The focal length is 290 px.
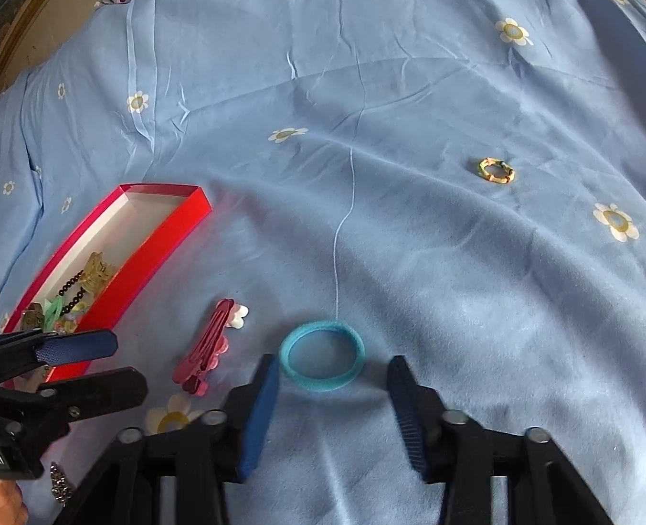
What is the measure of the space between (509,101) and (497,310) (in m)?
0.271

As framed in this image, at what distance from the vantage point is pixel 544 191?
0.560ft

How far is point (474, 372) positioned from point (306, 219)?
0.134 m

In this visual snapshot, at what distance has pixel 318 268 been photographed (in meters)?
0.164

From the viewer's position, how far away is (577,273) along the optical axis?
107mm

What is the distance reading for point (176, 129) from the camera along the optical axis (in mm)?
400

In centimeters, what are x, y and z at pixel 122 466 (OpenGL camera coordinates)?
(-5.2, -5.0, -4.8)

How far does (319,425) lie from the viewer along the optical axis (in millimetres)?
110

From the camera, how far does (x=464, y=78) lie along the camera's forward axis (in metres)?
0.264

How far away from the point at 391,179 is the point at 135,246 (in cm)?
24.9

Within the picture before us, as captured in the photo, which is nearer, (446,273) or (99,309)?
(446,273)

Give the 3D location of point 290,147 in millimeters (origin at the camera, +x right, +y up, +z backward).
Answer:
(-33, 115, -279)

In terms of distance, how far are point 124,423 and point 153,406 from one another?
27mm

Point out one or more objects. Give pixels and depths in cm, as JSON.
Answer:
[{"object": "blue bedsheet", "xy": [445, 269], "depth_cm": 13.9}]

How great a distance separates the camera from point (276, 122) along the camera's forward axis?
13.49 inches

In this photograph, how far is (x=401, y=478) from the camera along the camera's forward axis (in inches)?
3.38

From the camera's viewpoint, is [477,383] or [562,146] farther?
[562,146]

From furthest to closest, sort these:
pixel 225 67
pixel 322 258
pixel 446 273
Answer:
1. pixel 225 67
2. pixel 322 258
3. pixel 446 273
